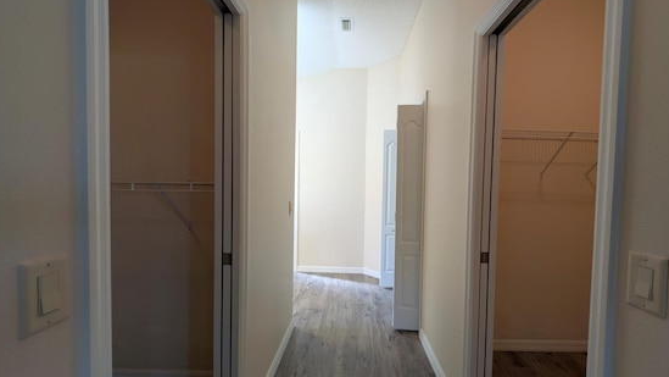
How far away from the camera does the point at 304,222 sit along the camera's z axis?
217 inches

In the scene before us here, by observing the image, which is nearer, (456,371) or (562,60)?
(456,371)

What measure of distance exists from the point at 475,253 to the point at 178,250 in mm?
1866

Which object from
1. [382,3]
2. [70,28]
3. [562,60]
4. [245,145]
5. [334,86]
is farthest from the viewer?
[334,86]

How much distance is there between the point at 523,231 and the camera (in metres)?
2.86

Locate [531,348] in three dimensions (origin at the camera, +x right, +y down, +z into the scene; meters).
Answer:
(1.67, 1.35, 2.88)

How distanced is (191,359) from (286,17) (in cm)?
254

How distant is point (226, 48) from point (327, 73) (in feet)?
12.6

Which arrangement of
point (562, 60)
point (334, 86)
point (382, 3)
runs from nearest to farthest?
point (562, 60), point (382, 3), point (334, 86)

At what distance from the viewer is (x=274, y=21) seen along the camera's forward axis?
2.37m

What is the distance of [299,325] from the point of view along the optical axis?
11.2 feet

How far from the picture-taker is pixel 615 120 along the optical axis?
0.77 metres

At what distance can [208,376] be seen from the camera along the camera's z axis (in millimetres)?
2426

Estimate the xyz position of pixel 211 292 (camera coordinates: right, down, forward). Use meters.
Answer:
(-0.81, 0.69, 2.40)

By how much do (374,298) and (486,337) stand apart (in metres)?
2.56

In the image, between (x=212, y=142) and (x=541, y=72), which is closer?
(x=212, y=142)

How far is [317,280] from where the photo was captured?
5089 mm

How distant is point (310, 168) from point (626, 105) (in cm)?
478

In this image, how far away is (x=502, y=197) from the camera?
2.85m

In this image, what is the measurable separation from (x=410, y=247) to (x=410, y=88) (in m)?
1.84

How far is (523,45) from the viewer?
2832 millimetres

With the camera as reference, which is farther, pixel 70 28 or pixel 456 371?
pixel 456 371

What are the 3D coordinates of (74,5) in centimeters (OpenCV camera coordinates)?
(-48, -34, 70)
